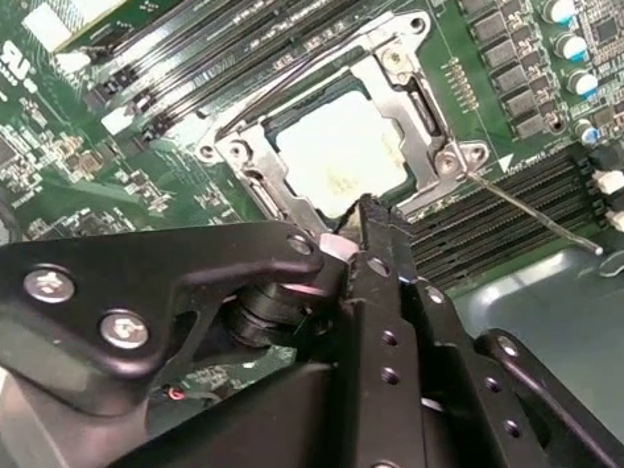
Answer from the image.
<question>Can you tell if the chip near <337, 149> is closer to the camera than pixel <590, 402>?</question>
<answer>No.</answer>
<question>Can you tell if pixel <578, 414> is closer to the camera than pixel <623, 150>?</question>
<answer>Yes.</answer>
<question>Can you tell if pixel <408, 65> is closer to the camera than pixel <222, 181>?</question>
<answer>Yes.</answer>
<question>Determine the distance from the thin metal locking lever near <534, 215> to the chip near <337, 149>.</question>
<answer>8.9 cm.</answer>
<question>Range to the thin metal locking lever near <534, 215>?</question>
<answer>21.7 cm.</answer>
